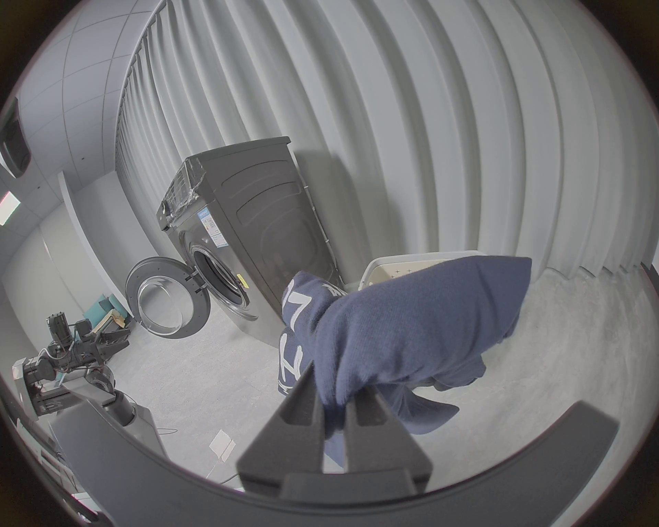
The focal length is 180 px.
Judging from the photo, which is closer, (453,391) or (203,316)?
(453,391)

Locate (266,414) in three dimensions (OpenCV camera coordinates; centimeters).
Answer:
(-25.7, 61.7, 56.3)

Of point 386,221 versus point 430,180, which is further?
point 386,221

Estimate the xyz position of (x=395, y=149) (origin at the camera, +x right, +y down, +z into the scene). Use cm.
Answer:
(24.8, -43.4, 58.4)

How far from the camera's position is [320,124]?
662mm

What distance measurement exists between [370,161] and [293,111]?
398mm

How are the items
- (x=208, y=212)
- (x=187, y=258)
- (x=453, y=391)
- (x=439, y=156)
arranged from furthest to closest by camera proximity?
(x=187, y=258) > (x=439, y=156) > (x=453, y=391) > (x=208, y=212)

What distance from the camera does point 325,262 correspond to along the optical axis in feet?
2.571

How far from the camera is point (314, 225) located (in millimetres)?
720

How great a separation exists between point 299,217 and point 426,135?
0.576m

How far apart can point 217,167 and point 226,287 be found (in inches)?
23.35

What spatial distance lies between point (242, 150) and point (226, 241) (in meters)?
0.268

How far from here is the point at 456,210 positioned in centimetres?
60.1

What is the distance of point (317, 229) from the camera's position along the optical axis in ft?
2.405

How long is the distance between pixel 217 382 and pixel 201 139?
1.469 metres

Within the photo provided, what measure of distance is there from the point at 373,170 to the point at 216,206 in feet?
1.993

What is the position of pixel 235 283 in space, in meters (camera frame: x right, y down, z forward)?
(-0.318, 0.070, 0.558)

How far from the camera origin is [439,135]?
0.493 m

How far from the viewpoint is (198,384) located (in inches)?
29.93

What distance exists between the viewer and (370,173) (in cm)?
69.1

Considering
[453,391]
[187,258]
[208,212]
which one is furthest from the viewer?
[187,258]

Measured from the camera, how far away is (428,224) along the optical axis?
0.693 m
